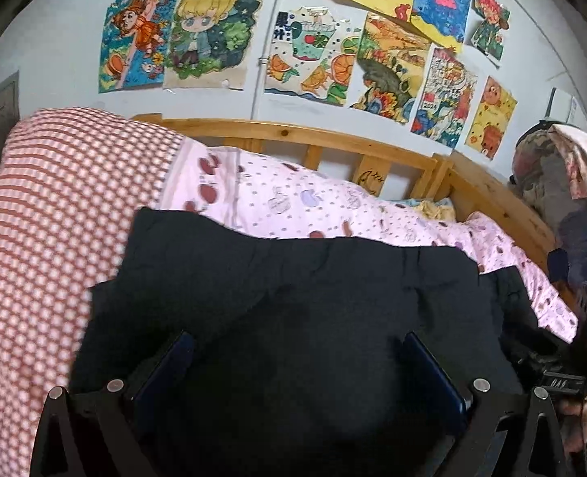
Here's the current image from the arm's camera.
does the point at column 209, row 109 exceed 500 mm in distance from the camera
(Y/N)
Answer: Y.
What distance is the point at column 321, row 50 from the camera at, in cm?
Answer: That's 58.8 cm.
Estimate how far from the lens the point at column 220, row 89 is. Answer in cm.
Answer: It's 62.1 cm away.
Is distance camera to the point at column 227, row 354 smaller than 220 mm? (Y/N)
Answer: Y.
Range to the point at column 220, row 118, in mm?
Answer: 640 mm or so.
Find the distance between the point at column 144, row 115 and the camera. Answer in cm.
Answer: It's 57.2 cm away.
